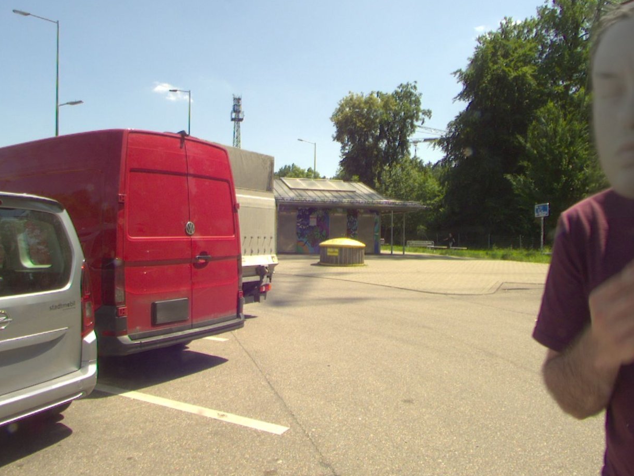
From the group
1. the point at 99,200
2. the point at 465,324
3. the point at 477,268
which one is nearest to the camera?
the point at 99,200

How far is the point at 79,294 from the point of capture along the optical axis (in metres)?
3.78

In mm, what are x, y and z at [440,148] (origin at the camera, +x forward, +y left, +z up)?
(53726, -12567, 8844)

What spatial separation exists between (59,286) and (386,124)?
62.2m

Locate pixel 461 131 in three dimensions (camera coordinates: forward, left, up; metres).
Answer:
(51.10, -14.01, 9.94)

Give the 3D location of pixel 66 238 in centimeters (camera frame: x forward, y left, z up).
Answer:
(379, 192, -1)

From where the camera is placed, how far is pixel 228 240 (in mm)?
5981

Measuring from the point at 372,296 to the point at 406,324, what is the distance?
405cm

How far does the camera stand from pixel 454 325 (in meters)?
8.70

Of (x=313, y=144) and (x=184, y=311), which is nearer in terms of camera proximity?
(x=184, y=311)

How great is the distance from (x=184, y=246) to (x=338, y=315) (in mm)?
4887

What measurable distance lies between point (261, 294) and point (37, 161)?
4701mm

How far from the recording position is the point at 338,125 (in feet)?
208

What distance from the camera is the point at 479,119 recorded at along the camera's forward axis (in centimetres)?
5104

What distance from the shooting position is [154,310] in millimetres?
5030

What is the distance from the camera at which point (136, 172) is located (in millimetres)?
4917

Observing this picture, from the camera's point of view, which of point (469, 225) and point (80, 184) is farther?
point (469, 225)

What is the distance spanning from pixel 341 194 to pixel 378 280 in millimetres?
14308

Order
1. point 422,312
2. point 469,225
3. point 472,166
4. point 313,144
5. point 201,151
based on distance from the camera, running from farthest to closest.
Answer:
point 313,144 > point 469,225 > point 472,166 > point 422,312 > point 201,151

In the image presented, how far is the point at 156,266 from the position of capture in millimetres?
5055

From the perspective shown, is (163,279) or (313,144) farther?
(313,144)

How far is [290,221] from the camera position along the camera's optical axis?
2923 centimetres

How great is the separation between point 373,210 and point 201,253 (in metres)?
25.8
